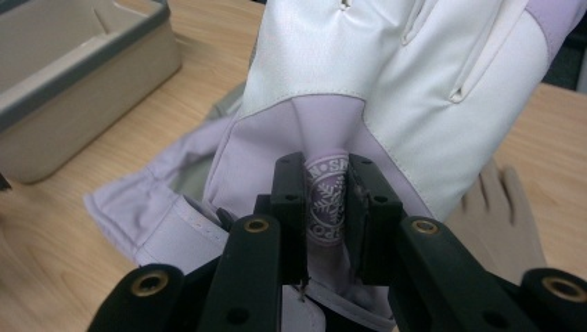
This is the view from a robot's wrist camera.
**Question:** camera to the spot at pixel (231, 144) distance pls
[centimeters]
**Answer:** Its depth is about 11.9 cm.

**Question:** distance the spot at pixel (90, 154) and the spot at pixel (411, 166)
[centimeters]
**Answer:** About 35.6 cm apart.

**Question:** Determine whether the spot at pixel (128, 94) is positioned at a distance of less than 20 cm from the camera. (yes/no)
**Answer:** No

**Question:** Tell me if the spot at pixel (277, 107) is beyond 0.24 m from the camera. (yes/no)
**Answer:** No

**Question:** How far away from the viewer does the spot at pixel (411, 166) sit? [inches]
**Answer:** It's 4.8 in away.

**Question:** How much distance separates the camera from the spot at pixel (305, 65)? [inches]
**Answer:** It's roughly 3.9 in from the lens.

